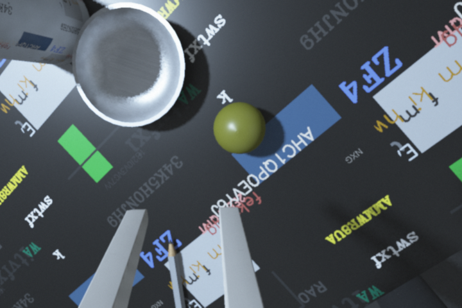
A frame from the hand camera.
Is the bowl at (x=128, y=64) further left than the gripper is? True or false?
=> true
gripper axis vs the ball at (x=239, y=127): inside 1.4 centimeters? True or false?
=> false
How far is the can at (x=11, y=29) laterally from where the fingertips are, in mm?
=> 108 millimeters left
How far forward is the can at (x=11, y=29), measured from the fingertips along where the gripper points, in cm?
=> 10 centimeters
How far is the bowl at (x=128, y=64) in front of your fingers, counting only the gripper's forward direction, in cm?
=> 17 centimeters
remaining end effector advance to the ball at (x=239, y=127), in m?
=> 0.11 meters
